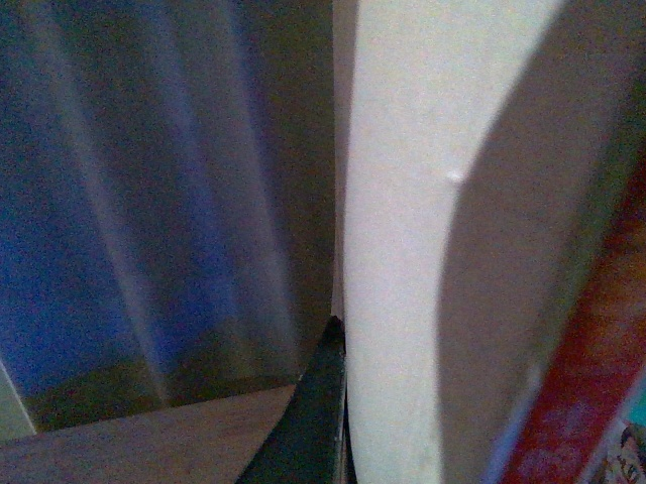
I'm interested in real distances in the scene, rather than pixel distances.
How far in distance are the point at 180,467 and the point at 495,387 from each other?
0.302 m

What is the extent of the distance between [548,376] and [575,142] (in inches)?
1.67

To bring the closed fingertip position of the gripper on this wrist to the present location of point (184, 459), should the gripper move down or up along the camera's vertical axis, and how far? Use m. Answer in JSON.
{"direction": "down", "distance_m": 0.142}

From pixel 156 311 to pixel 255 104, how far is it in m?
0.246

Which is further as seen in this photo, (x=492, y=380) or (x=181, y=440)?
(x=181, y=440)

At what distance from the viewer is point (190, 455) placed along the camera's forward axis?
31.2cm

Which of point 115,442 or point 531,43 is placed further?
point 115,442

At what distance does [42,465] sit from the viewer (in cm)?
32.4

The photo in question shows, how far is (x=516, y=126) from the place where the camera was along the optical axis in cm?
6.4

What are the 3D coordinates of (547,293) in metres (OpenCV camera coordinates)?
(0.039, 0.008, 0.069)

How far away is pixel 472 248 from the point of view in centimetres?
7.1

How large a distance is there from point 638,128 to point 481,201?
24 mm

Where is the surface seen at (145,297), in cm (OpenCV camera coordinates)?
(-19.1, 5.4, 43.4)

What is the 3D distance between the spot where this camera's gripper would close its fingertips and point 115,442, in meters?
0.333

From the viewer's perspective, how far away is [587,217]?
6.6cm

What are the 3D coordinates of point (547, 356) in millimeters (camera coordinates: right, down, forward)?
(41, 20, 73)

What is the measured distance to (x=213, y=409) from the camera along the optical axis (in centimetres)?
36.7

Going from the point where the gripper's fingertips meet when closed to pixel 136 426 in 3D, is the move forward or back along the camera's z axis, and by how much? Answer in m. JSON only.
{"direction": "forward", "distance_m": 0.255}

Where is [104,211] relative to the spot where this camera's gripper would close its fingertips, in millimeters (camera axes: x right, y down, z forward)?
(-223, -57, 292)

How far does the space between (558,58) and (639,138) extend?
0.018 meters

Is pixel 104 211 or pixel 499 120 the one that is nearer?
pixel 499 120

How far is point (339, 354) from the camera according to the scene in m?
0.078

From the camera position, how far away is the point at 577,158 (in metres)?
0.063

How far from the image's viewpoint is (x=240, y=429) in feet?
1.089
